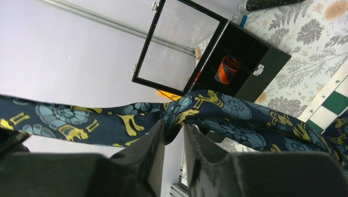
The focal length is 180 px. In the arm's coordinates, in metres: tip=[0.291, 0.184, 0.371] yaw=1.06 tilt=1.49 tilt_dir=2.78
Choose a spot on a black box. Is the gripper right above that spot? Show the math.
Black box: pixel (262, 61)
Going straight down, the gripper lands at: (174, 122)
Error right in the picture ≈ -0.079 m, ignoring height (the point only appears right of the landing spot because of the viewpoint)
Error up in the picture ≈ 0.251 m
Picture right, in the arm's axes = (cos(yaw), sin(yaw)) = (cos(1.06), sin(1.06)) = (0.489, 0.872)
Picture up, in the arm's axes = (-sin(yaw), cos(yaw)) = (-0.872, 0.489)
Move = error right × picture right + error up × picture up = -0.079 × (0.489, 0.872) + 0.251 × (-0.872, 0.489) = (-0.258, 0.054) m
Target = tip + move = (0.291, 0.184) + (-0.258, 0.054) = (0.033, 0.238) m
Distance to move = √((-0.258)² + 0.054²) = 0.264 m
Lined up (within 0.02 m)? 0.264 ≥ 0.02, so no
